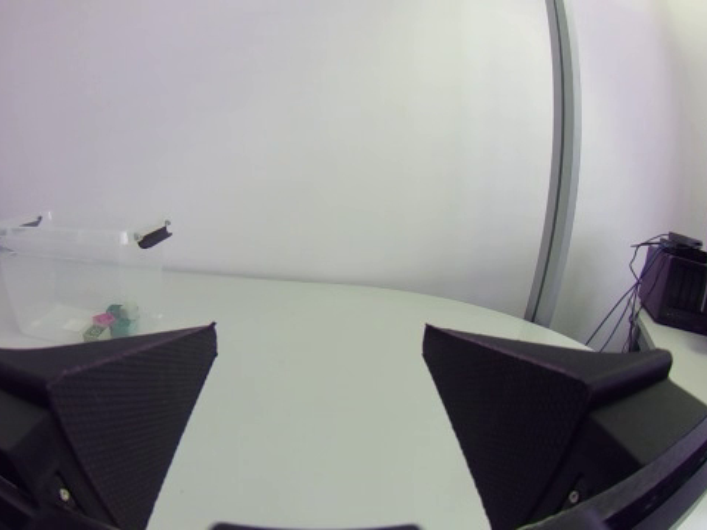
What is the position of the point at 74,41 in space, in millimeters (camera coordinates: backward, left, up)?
(-530, 775, 628)

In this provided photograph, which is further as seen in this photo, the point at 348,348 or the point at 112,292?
the point at 348,348

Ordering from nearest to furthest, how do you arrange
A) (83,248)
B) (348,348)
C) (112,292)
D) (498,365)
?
(498,365) < (83,248) < (112,292) < (348,348)

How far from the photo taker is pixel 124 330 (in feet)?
1.266

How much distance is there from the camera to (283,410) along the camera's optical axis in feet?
1.129

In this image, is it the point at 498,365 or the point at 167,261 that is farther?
the point at 167,261

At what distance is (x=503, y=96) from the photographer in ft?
2.513

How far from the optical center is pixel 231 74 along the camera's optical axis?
25.91 inches

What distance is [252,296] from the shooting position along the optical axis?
665 millimetres

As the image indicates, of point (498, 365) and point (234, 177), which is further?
point (234, 177)

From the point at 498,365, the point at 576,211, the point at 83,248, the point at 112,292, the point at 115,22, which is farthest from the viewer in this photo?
the point at 576,211

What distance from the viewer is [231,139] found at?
70.3cm

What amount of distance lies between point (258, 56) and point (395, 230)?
54.2cm

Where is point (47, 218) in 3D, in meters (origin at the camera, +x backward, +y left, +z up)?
(-0.409, 0.543, 0.076)

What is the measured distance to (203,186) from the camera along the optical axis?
72.2 cm

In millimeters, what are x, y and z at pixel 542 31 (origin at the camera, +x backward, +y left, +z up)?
(-724, -609, 701)

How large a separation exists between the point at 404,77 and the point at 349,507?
2.730 feet

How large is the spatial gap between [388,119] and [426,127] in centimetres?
9.9

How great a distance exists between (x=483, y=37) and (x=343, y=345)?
0.856 meters

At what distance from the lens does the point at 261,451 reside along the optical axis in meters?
0.277

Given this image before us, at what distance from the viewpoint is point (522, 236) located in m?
0.882

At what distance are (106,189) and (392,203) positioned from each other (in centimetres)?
74.0

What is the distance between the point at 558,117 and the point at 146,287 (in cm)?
84.1
